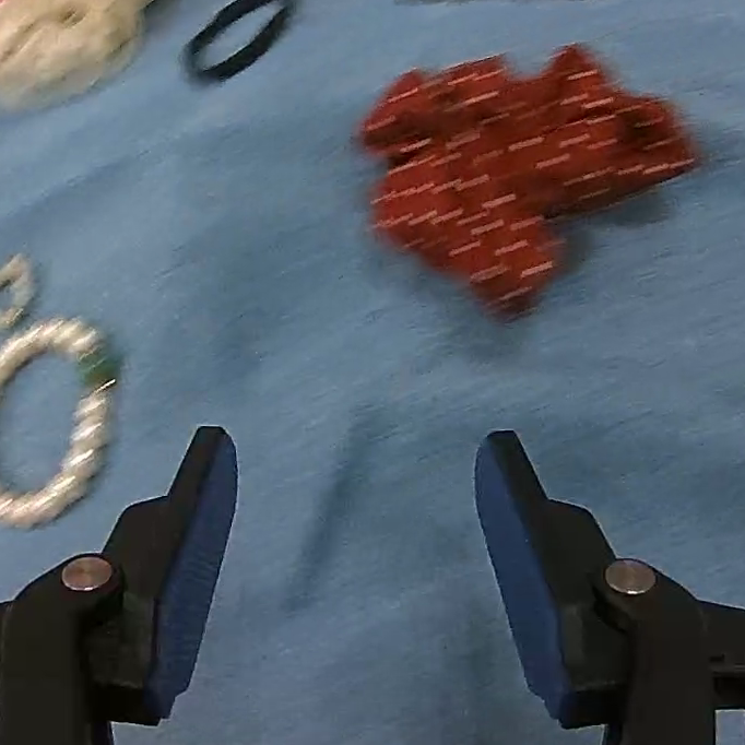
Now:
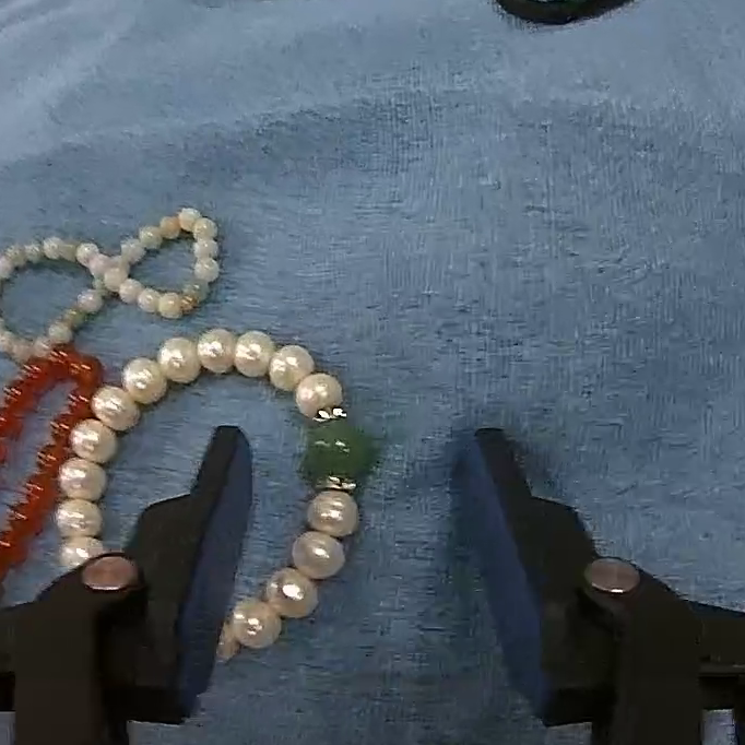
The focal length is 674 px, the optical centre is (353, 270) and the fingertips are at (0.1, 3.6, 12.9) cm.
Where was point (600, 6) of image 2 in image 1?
[255, 54]
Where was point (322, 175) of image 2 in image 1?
[87, 215]
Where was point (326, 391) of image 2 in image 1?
[91, 337]
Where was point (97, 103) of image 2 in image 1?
out of view
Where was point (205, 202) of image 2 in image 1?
[24, 251]
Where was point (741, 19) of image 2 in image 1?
[363, 27]
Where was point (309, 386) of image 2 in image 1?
[82, 336]
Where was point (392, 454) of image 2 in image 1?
[129, 362]
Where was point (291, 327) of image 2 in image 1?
[74, 309]
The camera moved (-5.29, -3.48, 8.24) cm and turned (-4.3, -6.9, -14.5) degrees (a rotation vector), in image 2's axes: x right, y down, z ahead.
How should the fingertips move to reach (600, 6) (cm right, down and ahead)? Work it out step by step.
In image 1: (255, 54)
Lens distortion: too large to triangulate
Depth ≈ 16.9 cm
Right of the camera ≈ 6.9 cm
Down from the camera ≈ -7.4 cm
Offset = (right, down, depth) - fingertips = (6.9, -7.4, 16.9) - (0.1, 3.6, 12.9) = (6.8, -11.0, 4.0) cm
Between the fingers? no
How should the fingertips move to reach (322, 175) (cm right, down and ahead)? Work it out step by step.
In image 1: (87, 215)
Lens distortion: too large to triangulate
Depth ≈ 15.6 cm
Right of the camera = (x - centre x) * depth / focal length = (322 - 353) * 15.6 / 674 = -0.7 cm
Down from the camera = (y - centre y) * depth / focal length = (175 - 270) * 15.6 / 674 = -2.2 cm
Offset = (right, down, depth) - fingertips = (-0.7, -2.2, 15.6) - (0.1, 3.6, 12.9) = (-0.8, -5.8, 2.7) cm
Between the fingers? no
